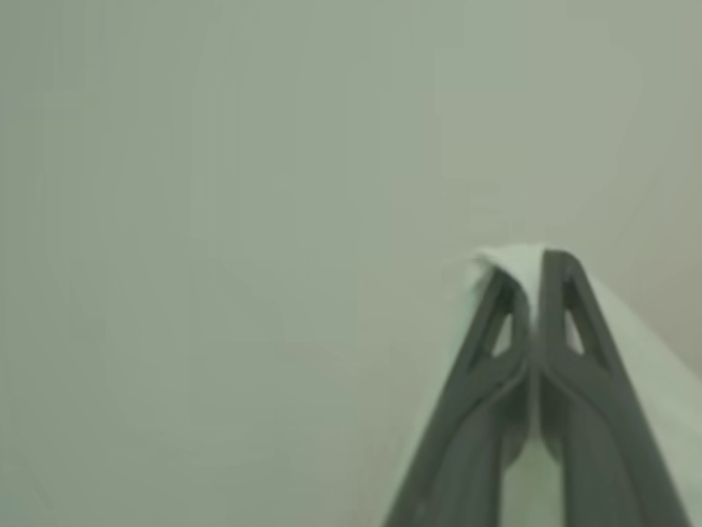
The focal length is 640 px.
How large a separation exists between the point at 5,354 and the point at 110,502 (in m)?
0.084

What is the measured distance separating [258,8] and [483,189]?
13.6 centimetres

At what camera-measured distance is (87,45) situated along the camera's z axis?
0.314 meters

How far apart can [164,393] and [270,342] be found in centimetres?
5.4

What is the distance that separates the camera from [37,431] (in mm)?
336

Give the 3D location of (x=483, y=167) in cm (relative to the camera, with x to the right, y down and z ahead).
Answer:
(6.8, -5.0, 32.0)

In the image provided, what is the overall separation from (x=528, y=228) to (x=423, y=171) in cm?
6.3

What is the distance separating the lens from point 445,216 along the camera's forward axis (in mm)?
324

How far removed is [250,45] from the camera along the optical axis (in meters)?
0.314

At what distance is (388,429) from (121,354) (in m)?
0.131

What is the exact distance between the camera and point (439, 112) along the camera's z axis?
0.317 metres

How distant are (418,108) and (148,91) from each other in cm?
12.2

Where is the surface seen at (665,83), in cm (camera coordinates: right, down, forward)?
(17.6, -10.3, 32.5)

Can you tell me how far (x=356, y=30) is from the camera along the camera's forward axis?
1.028ft

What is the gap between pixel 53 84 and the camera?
31.7 cm

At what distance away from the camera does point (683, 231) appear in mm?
325

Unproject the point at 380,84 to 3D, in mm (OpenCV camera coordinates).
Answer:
(15, -88, 316)

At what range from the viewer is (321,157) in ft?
1.051
